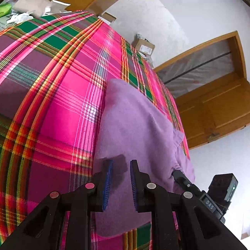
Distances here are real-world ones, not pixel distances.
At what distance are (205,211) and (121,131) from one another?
0.123 metres

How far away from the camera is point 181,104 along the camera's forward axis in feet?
6.092

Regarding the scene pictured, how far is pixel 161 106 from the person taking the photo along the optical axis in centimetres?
40.7

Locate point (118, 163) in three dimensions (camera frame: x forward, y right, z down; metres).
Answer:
(0.127, -0.007, 0.043)

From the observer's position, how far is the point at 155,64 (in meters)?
1.330

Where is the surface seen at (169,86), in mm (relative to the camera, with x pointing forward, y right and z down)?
(1878, 779, -681)

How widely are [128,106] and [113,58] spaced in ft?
0.595

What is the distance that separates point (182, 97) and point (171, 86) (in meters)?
0.296

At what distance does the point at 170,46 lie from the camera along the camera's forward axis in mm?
1109

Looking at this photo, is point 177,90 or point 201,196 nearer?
point 201,196

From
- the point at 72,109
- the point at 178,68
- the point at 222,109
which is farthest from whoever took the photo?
the point at 178,68

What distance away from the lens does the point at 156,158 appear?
0.169 meters

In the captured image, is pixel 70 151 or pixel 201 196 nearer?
pixel 70 151

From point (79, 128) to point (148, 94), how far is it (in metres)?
0.275

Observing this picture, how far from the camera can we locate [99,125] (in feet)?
0.483

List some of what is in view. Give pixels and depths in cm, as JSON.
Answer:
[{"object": "plaid sheet", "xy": [46, 86], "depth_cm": 10.6}, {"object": "wooden door", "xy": [220, 107], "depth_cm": 126.0}, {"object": "purple garment", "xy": [133, 123], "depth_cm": 16.1}]

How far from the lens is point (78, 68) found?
156mm

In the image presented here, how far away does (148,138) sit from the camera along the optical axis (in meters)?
0.170
